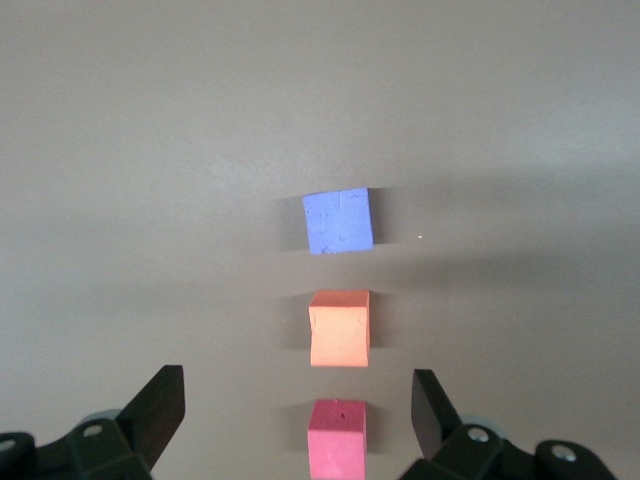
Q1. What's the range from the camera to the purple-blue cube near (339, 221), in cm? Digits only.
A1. 37.0

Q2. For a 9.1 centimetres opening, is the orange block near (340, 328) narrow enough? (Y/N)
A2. Y.

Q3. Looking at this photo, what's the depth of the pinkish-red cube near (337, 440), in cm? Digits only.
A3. 41.0

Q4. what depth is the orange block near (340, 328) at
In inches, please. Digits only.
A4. 15.2

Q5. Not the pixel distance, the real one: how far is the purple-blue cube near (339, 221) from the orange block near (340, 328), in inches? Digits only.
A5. 4.2

